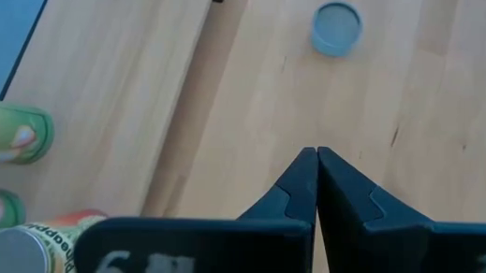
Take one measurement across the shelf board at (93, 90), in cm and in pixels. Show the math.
Real span ≈ 19.7 cm
Endpoints: (20, 66), (171, 116)
Apparent span = √((171 − 20)² + (116 − 66)²) = 159 px
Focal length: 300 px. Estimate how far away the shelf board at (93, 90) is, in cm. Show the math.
Depth = focal length × real span ÷ apparent span = 300 × 19.7 ÷ 159 = 37.2 cm
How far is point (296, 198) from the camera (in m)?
0.067
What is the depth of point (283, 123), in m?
0.395
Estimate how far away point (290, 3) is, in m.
0.427
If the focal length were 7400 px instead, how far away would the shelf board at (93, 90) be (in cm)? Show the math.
Depth = focal length × real span ÷ apparent span = 7400 × 19.7 ÷ 159 = 916.9 cm
